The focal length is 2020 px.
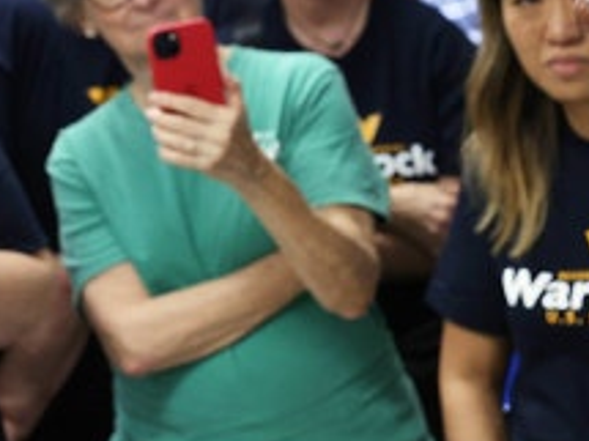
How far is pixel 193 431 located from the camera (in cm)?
307

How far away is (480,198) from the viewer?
2.92 metres

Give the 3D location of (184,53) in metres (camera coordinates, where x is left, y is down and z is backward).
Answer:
(0.16, -0.24, -2.92)

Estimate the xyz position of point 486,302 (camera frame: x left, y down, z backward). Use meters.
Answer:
(-0.28, 0.12, -2.93)

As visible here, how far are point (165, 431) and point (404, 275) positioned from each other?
53 cm

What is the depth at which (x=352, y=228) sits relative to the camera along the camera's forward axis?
118 inches

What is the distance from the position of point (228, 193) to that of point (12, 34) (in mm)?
724

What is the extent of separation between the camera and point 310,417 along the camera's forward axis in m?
3.04

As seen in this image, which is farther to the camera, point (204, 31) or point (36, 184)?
point (36, 184)

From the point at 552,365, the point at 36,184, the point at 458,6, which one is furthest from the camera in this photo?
the point at 458,6

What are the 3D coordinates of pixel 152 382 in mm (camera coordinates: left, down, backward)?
(218, 248, -3129)

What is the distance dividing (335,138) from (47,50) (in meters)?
0.77

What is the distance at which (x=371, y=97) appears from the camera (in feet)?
11.4

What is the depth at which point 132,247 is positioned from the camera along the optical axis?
10.2 feet

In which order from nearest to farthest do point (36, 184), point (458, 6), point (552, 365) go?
point (552, 365), point (36, 184), point (458, 6)

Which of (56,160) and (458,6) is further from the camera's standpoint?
(458,6)

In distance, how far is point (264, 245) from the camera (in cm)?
304

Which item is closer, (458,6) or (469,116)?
(469,116)

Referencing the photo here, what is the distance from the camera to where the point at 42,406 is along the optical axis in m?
3.34

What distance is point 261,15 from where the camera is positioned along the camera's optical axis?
3.67m

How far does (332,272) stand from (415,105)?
23.5 inches

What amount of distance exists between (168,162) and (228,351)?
302mm

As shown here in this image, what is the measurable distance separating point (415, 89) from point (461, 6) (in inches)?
63.2
